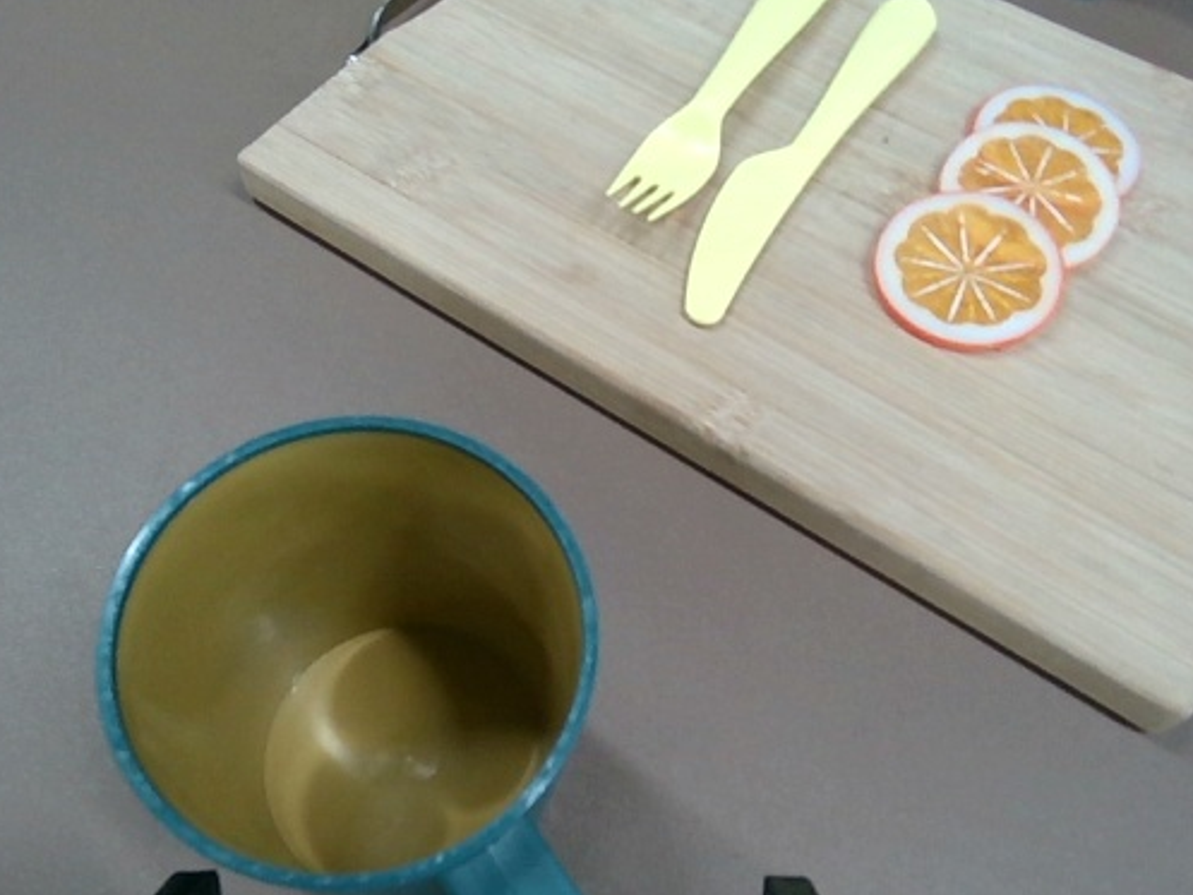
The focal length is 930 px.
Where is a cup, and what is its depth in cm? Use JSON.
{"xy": [346, 663], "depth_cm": 24.5}
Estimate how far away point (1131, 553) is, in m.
0.257
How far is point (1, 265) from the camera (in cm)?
30.5
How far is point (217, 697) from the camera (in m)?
0.198
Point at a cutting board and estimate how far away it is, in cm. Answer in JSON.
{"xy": [1074, 490], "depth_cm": 26.4}
